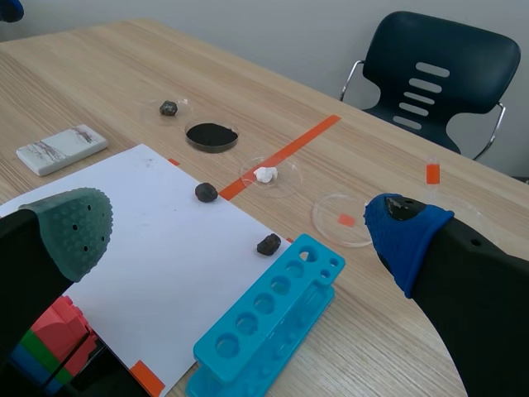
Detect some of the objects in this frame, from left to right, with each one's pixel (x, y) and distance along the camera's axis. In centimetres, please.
- red plastic block: [63, 326]; 26.2 cm
- clear petri dish: [150, 114]; 56.8 cm
- dark rock: [168, 108]; 56.2 cm
- white paper sheet: [173, 263]; 36.1 cm
- dark rock: [205, 192]; 42.3 cm
- petri dish with black powder: [207, 135]; 53.9 cm
- blue test tube rack: [242, 355]; 23.1 cm
- white crumpled piece: [264, 175]; 46.9 cm
- dark rock: [269, 246]; 37.5 cm
- clear petri dish: [289, 179]; 48.9 cm
- clear petri dish: [338, 217]; 44.2 cm
- dark chair: [427, 70]; 110.4 cm
- clear petri dish: [466, 212]; 48.4 cm

